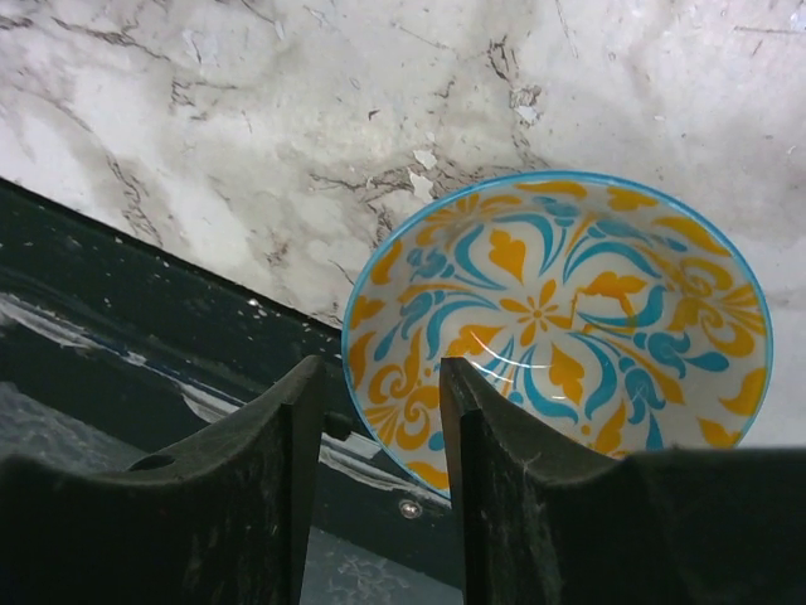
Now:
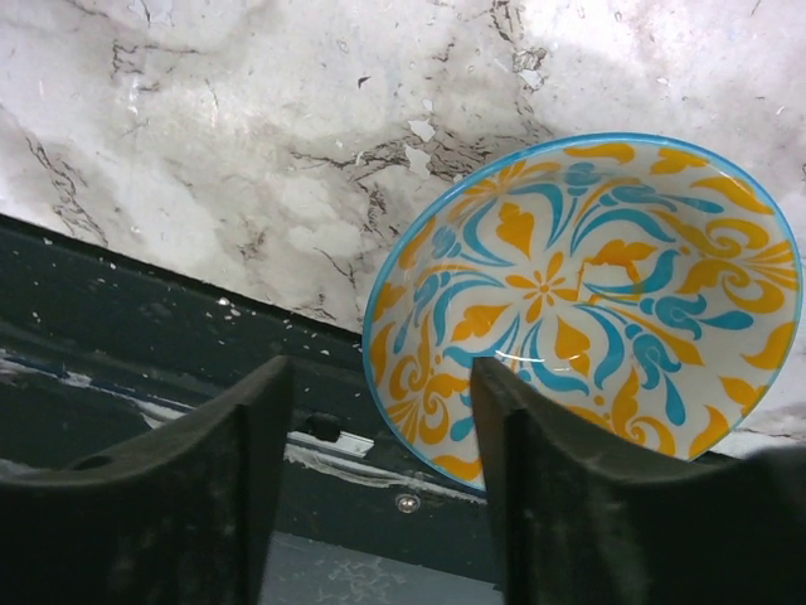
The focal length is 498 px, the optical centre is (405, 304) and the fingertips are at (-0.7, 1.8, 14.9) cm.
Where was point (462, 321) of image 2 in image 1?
[457, 338]
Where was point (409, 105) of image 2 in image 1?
[414, 136]
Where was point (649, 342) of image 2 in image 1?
[640, 376]
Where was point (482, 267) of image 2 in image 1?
[477, 289]
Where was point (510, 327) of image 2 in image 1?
[504, 348]
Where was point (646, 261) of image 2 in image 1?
[639, 295]
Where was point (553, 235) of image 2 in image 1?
[545, 262]
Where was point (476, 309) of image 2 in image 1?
[471, 328]
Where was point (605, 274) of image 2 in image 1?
[598, 304]
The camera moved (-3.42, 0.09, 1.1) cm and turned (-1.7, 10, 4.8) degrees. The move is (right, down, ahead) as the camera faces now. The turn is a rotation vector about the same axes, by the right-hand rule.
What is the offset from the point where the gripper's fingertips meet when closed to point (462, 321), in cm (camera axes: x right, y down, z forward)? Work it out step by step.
Match in image 1: (457, 338)
Lens distortion: small
With the camera's turn undone = (457, 338) rotated by (1.7, -10, -4.8) degrees = (372, 322)
Disparity in x = 372 - 462 = -90 px
Pixels from centre = 372 - 405 = -33 px
Depth = (focal length · move right - pixels from centre · move ahead) / disparity = (498 · (-3.42) - (-33) · 1.1) / (-90) = (-1703.16 - (-36.3)) / (-90) = -1666.86 / (-90) = 18.5 cm
Right of the camera = (x - centre x) · depth / focal length = (462 - 405) · 18.5 / 498 = 2.1 cm
Down from the camera = (y - centre y) · depth / focal length = (321 - 304) · 18.5 / 498 = 0.6 cm
From the fingertips = (right, down, depth) - fingertips = (2.1, 0.6, 18.5) - (-0.7, 1.8, 14.9) = (2.8, -1.2, 3.6) cm
Would the fingertips close on that exact spot? no
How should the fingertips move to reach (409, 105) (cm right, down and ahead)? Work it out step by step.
Match in image 1: (414, 136)
Lens distortion: small
With the camera's turn undone = (414, 136) rotated by (1.7, -10, -4.8) degrees = (311, 120)
Disparity in x = 311 - 409 = -98 px
Pixels from centre = 311 - 405 = -94 px
Depth = (focal length · move right - pixels from centre · move ahead) / disparity = (498 · (-3.42) - (-94) · 1.1) / (-98) = (-1703.16 - (-103.4)) / (-98) = -1599.76 / (-98) = 16.3 cm
Right of the camera = (x - centre x) · depth / focal length = (409 - 405) · 16.3 / 498 = 0.1 cm
Down from the camera = (y - centre y) · depth / focal length = (105 - 304) · 16.3 / 498 = -6.5 cm
From the fingertips = (right, down, depth) - fingertips = (0.1, -6.5, 16.3) - (-0.7, 1.8, 14.9) = (0.8, -8.3, 1.4) cm
Would the fingertips close on that exact spot? no
